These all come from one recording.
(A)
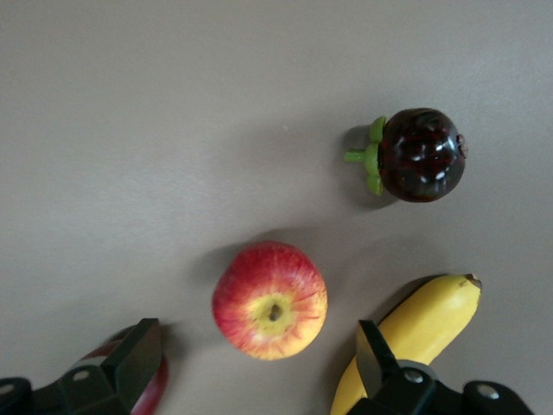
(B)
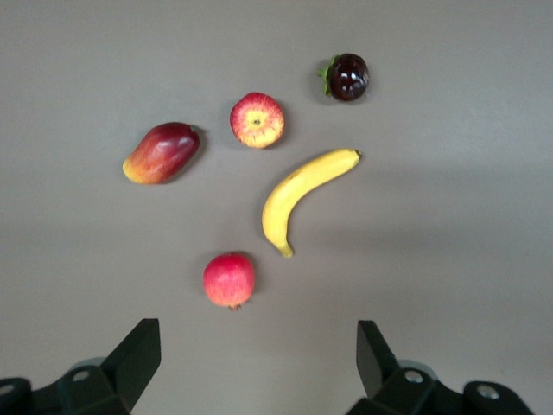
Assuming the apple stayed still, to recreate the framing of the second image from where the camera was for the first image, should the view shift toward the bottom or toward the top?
Toward the bottom
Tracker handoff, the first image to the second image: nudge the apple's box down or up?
Up
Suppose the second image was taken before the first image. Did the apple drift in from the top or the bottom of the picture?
The top
